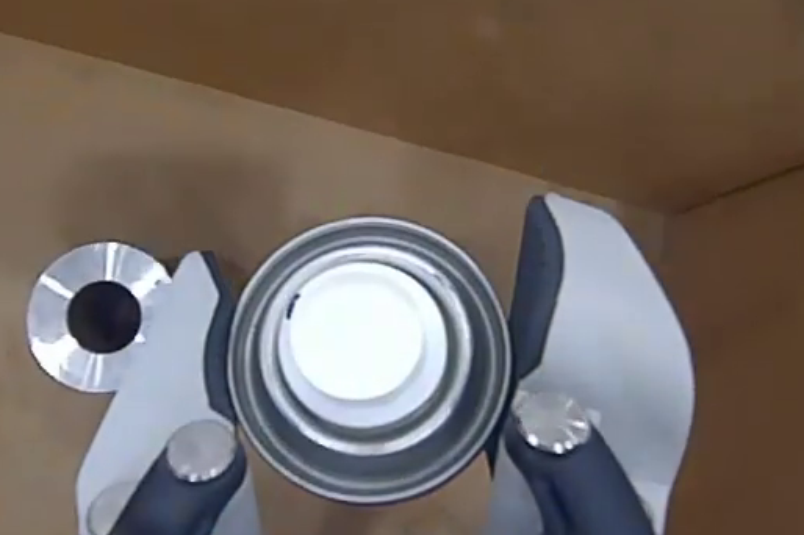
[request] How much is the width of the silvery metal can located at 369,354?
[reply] 3.5 centimetres
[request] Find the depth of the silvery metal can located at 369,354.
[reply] 9.2 centimetres
